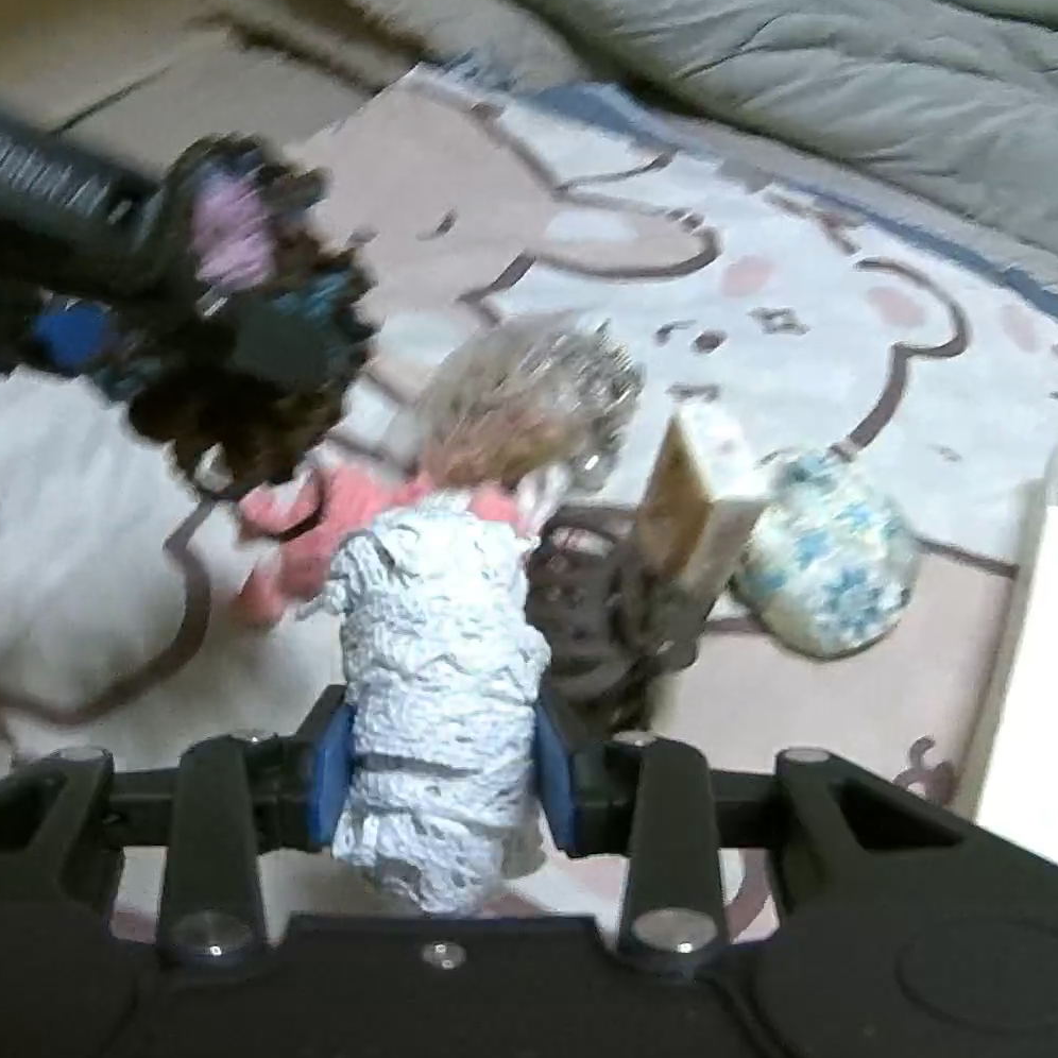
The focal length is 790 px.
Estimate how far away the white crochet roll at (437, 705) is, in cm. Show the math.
True span ≈ 2.9 cm
Opposite edges: (355, 710), (535, 701)
Apparent span = √((535 − 355)² + (710 − 701)²) = 180 px
Depth = focal length × true span ÷ apparent span = 790 × 2.9 ÷ 180 = 12.7 cm
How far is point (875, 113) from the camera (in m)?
0.602
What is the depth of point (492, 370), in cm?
35.8
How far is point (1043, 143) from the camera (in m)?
0.532
